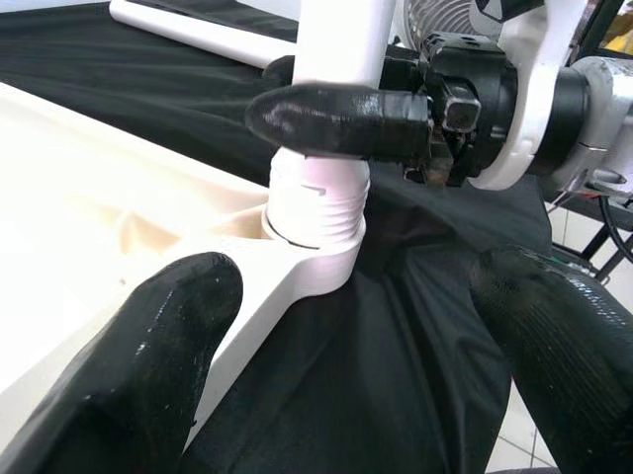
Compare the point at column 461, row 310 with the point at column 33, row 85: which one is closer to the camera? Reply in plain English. The point at column 461, row 310 is the nearer one.
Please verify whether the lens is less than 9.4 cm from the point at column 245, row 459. No.
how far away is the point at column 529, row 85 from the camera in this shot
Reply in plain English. Estimated at 14.3 cm.
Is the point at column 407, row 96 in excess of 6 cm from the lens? Yes.
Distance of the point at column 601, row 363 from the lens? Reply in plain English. The point at column 601, row 363 sits about 6.1 cm away.
